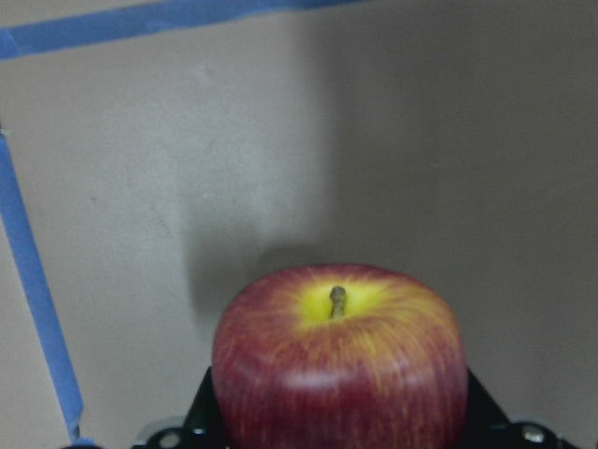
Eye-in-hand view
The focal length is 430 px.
(1) What's the range from the camera to the surface at [338, 60]?
Solution: 15.5 centimetres
(2) Tell me if the surface at [241, 100] is farther away than the surface at [551, 406]. Write 1 for yes and 0 for no.
Solution: 0
(3) Depth estimate for the surface at [554, 210], please.
Solution: 17.1 centimetres
(4) How far away from the viewer does the surface at [553, 243] sit?
Solution: 17.4 centimetres
(5) Checking: how far is the surface at [511, 224] from my camera right now?
Solution: 17.2 centimetres
(6) Between the surface at [338, 60] and the surface at [511, 224], what's the distance?
Solution: 9.3 centimetres
(7) More than 9 centimetres between the camera and the surface at [27, 288]? Write 1 for yes and 0 for no.
Solution: 1
